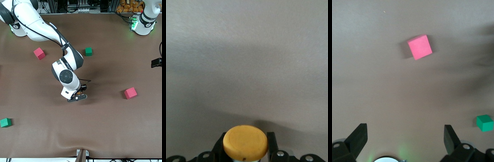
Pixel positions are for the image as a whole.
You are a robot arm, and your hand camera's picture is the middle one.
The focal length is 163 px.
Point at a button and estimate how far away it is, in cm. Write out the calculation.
Pixel: (246, 143)
Opposite edges: (222, 143), (267, 143)
Span in the image = 267 - 222 = 45 px
Physical span ≈ 3.6 cm
Depth = focal length × physical span / span in the image = 163 × 3.6 / 45 = 13.0 cm
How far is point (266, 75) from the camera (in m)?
0.17
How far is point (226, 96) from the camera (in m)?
0.17
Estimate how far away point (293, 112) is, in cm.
17.0
